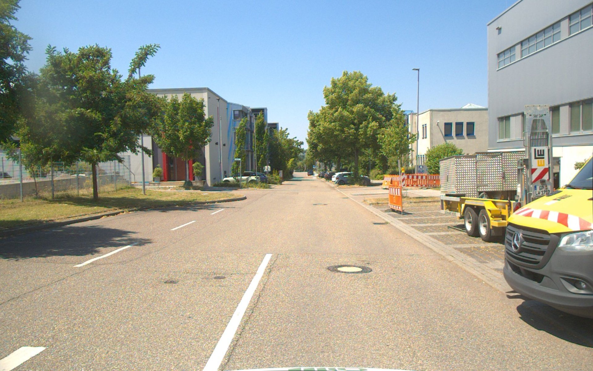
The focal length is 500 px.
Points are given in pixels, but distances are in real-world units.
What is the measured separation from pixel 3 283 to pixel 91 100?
17.9m

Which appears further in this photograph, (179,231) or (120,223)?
(120,223)

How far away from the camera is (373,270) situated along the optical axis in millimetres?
8714

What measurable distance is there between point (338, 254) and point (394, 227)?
19.2ft

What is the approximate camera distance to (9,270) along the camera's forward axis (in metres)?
8.22

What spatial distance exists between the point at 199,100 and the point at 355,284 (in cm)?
4622

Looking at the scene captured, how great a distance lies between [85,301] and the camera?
6.26 meters

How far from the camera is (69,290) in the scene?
6.92 m

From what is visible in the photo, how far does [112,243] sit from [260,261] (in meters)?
4.18

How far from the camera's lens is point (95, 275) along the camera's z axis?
25.8 feet

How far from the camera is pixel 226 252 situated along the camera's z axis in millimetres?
10412

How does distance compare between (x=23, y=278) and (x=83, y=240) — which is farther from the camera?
(x=83, y=240)

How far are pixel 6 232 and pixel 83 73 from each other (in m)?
10.5

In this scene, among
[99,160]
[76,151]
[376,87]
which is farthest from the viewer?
[376,87]

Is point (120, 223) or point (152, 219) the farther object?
point (152, 219)

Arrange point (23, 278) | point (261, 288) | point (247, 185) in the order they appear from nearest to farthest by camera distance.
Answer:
point (261, 288)
point (23, 278)
point (247, 185)

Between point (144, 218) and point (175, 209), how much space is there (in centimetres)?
458

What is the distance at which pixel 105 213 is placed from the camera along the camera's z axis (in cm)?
1903

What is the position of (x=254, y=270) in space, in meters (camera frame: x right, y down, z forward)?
(-0.79, 1.42, 8.47)

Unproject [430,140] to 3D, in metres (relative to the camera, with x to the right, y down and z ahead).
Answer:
(14.68, -4.57, 56.55)

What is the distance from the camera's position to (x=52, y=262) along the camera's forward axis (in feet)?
29.6

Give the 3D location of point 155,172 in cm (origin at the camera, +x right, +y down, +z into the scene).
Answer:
(-1493, -99, 5103)

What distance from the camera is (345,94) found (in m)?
52.1
